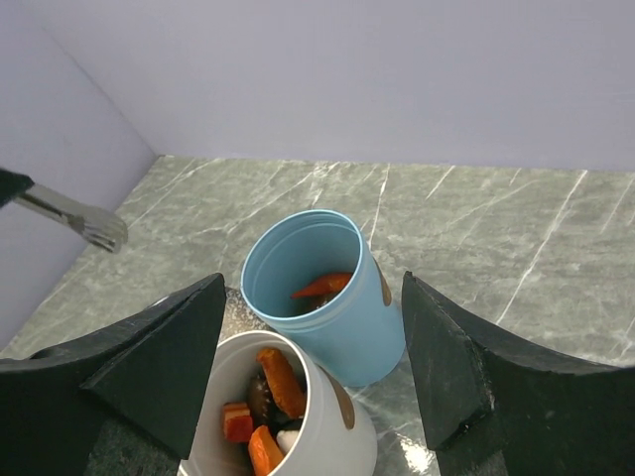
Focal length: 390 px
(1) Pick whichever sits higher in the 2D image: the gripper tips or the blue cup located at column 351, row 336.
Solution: the gripper tips
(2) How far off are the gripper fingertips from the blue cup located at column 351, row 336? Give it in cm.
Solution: roughly 17.9 cm
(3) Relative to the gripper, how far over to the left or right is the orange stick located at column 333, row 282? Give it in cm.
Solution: right: 1.3 cm
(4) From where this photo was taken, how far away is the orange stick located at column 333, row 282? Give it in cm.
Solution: roughly 39.0 cm
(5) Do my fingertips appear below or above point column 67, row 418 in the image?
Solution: above
